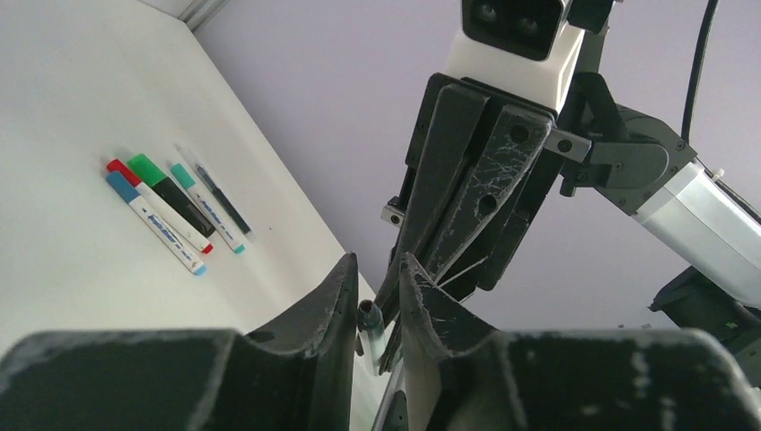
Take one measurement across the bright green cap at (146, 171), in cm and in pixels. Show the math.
Actual span ≈ 3.2 cm
Edges: (132, 157), (157, 181)
Span in the image = √((157 − 132)² + (181 − 157)²) = 35 px
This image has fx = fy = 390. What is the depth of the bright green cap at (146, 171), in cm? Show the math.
Depth = focal length × actual span / span in the image = 390 × 3.2 / 35 = 35.7 cm
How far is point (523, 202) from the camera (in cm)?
19.5
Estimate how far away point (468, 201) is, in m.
0.167
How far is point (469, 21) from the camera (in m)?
0.164
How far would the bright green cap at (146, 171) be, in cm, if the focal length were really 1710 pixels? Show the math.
Depth = focal length × actual span / span in the image = 1710 × 3.2 / 35 = 156.3 cm
